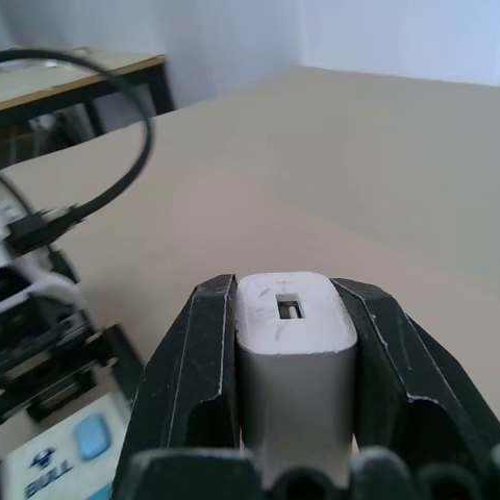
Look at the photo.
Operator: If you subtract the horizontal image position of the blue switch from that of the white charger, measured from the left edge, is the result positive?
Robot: yes
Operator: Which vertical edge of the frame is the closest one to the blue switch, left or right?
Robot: left
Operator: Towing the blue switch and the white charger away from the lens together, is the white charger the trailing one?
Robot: yes
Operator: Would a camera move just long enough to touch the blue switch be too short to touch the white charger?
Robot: no
